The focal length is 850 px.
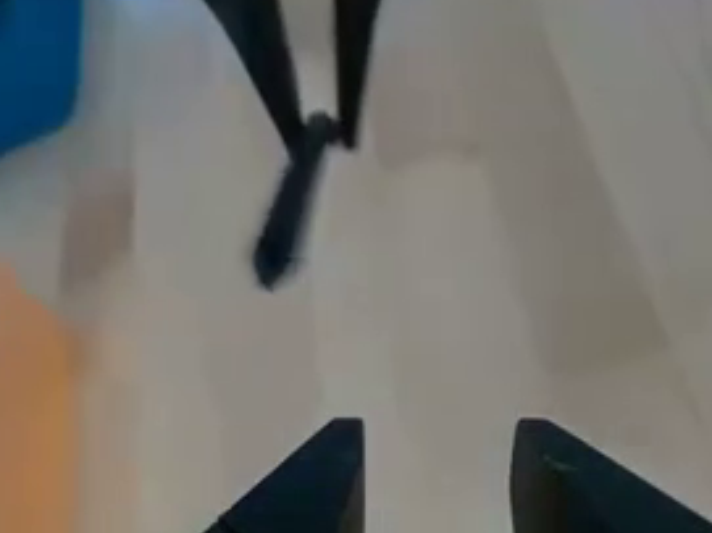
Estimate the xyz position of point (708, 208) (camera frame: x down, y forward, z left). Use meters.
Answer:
(-0.023, 0.340, -0.141)

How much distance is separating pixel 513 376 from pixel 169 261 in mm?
196

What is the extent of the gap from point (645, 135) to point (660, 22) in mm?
64

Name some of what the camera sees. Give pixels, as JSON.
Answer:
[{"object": "pen", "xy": [285, 221]}]

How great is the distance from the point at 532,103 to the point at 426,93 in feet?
0.183

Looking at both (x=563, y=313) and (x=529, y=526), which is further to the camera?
(x=563, y=313)

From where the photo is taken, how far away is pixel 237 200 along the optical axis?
443mm

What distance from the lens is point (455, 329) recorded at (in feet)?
1.169

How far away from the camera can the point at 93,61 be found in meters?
0.556

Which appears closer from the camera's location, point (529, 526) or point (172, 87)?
point (529, 526)

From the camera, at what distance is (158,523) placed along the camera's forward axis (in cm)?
36.4

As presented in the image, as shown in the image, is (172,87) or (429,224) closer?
(429,224)

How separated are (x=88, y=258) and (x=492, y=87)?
0.762ft

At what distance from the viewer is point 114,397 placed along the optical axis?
410 mm

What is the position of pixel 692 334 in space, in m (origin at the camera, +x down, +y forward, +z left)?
(0.026, 0.316, -0.126)

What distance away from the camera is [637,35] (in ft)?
1.305

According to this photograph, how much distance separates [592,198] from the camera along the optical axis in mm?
363

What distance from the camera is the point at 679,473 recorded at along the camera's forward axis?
0.293m
